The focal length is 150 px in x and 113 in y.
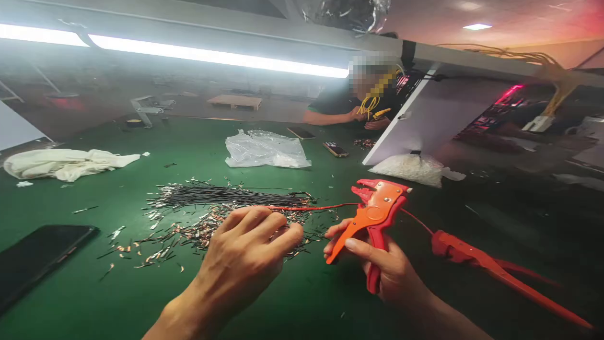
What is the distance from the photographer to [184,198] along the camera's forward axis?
308 millimetres

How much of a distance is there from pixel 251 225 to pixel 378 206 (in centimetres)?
16.6

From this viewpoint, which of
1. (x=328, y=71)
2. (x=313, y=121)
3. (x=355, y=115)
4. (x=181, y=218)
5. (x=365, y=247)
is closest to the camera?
(x=365, y=247)

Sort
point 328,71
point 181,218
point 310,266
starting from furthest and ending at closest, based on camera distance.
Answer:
point 181,218, point 310,266, point 328,71

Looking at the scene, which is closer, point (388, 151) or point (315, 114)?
point (388, 151)

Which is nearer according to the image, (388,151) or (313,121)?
(388,151)

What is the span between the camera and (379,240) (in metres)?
0.193

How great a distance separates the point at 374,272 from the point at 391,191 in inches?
4.99

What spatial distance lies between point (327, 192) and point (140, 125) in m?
0.817

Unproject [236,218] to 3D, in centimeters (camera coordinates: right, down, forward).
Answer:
(-6.6, 6.5, 14.9)

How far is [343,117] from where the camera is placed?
2.622ft

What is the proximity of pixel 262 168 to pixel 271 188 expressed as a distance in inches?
3.89

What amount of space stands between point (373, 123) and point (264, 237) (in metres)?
0.845

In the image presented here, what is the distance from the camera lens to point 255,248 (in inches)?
4.95

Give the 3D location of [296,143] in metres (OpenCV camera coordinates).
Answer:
(-0.024, -0.137, 0.583)

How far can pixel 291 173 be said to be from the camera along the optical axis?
0.444 m

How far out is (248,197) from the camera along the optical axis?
0.326 m

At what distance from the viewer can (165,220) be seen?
0.267 m

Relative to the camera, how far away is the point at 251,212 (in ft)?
0.491

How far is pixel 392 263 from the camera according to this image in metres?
0.164

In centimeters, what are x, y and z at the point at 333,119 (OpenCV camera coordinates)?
(16.5, -36.4, 81.6)

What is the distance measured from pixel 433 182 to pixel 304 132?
0.564 meters

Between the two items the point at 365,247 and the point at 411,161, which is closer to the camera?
the point at 365,247
